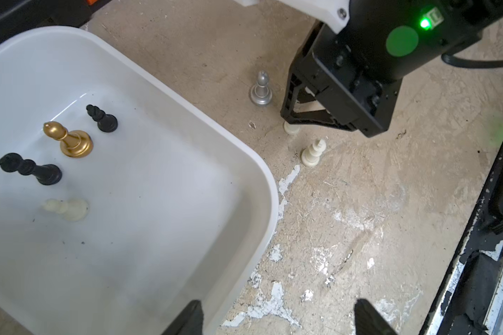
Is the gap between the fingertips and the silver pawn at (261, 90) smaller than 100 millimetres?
No.
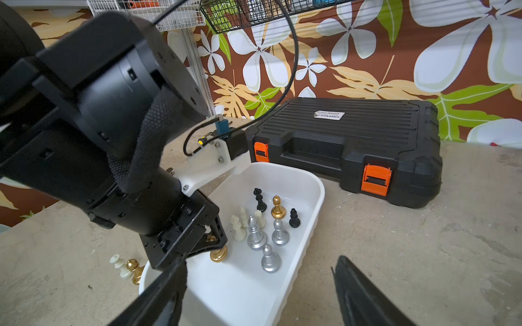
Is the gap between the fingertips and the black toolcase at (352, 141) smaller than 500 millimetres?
Yes.
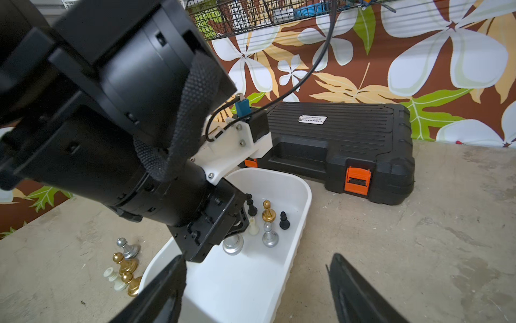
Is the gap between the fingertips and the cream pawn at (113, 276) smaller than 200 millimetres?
No.
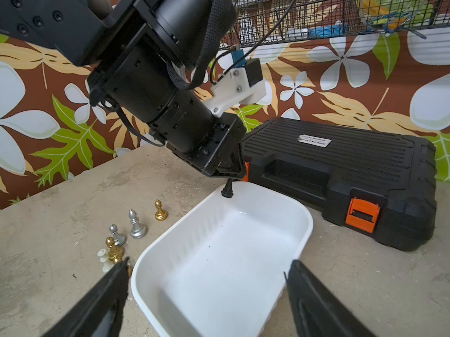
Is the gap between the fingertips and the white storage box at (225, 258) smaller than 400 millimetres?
Yes.
